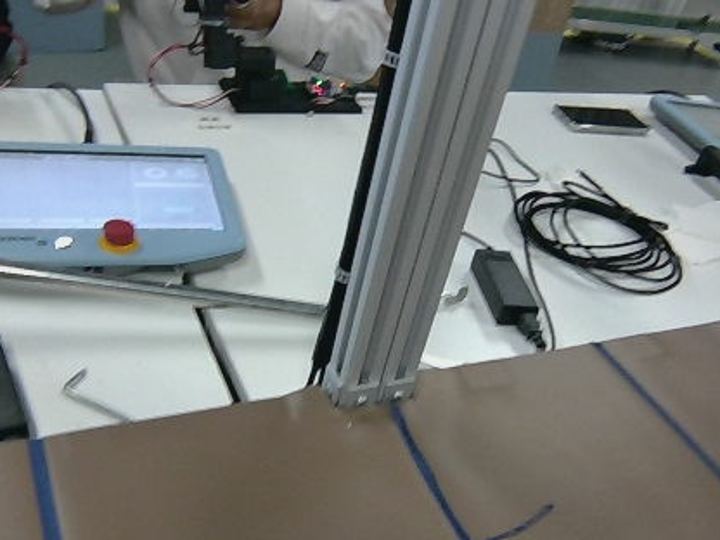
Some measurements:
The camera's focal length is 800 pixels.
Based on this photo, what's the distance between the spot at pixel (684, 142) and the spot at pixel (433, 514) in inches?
30.7 inches
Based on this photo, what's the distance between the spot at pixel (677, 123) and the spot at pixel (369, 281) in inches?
29.8 inches
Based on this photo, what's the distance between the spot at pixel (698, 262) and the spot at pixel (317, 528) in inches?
24.4 inches
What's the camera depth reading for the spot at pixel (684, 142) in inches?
42.6 inches
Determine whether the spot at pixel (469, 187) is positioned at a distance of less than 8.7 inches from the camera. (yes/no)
no
